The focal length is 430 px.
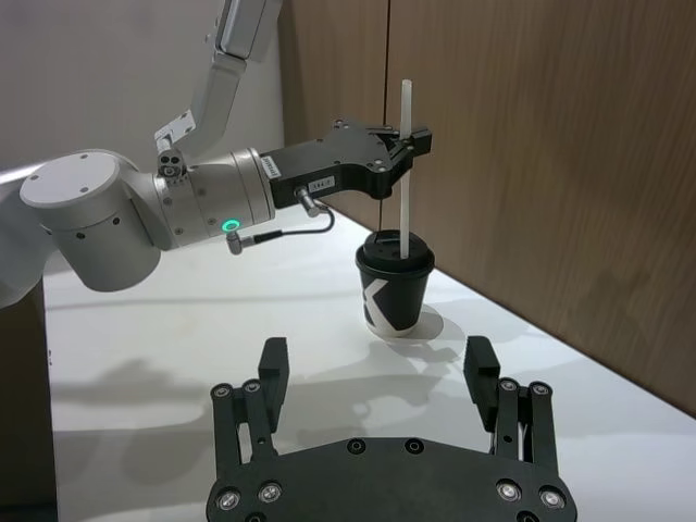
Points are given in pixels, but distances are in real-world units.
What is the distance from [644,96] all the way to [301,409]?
0.42m

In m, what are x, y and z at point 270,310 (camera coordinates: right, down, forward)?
(-0.104, 0.064, 0.555)

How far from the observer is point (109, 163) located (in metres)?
0.27

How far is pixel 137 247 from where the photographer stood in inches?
11.55

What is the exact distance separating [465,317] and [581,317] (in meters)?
0.13

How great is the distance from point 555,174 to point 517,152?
5.3 centimetres

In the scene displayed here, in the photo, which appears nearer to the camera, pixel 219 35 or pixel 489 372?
pixel 489 372

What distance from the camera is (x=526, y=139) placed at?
467 millimetres

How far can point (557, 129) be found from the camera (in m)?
0.43

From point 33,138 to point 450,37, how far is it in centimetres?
70.0

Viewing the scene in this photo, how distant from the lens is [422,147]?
359mm

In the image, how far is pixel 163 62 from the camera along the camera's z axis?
77.3 cm

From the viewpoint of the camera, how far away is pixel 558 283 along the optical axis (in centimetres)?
48.4

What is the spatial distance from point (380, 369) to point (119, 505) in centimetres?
26.1

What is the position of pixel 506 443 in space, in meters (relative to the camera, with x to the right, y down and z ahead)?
(0.049, 0.057, 0.132)

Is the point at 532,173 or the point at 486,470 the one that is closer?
the point at 486,470

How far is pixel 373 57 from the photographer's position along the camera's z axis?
638 millimetres

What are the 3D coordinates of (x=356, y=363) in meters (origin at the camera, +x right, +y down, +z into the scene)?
(0.007, 0.113, 0.468)

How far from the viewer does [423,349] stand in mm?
487

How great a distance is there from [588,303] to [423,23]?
395 millimetres

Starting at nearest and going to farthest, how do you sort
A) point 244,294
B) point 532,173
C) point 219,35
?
point 219,35
point 532,173
point 244,294

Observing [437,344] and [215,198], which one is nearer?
[215,198]

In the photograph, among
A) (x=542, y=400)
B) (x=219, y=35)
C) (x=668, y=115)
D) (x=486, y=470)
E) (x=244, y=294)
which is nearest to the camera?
(x=486, y=470)
